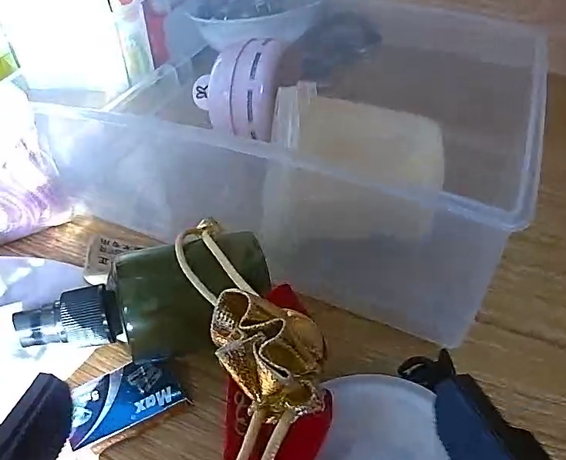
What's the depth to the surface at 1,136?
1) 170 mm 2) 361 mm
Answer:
1
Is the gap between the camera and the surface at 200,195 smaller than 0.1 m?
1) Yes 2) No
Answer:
2
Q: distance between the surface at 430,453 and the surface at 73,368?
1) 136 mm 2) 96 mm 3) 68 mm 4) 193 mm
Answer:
1
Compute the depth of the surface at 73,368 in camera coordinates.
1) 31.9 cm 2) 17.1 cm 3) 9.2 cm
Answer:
2
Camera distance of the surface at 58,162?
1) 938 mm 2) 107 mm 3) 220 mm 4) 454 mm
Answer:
3
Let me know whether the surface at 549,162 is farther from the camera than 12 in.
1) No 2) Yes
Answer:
1
